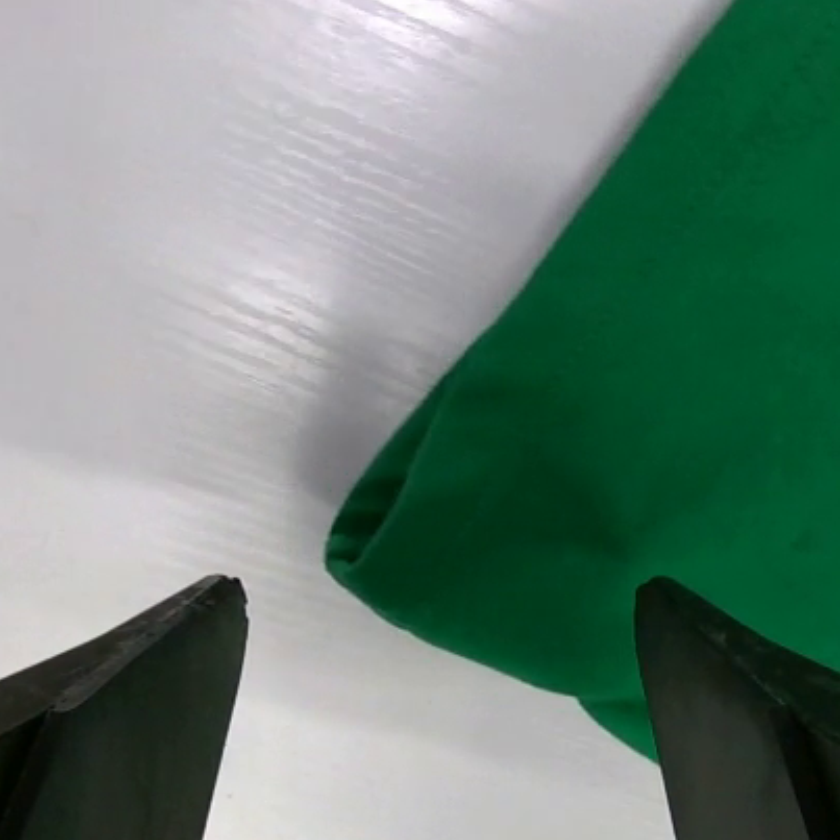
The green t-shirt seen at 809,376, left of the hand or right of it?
Right, judging by the image.
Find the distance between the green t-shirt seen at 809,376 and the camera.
About 14.3 centimetres from the camera.
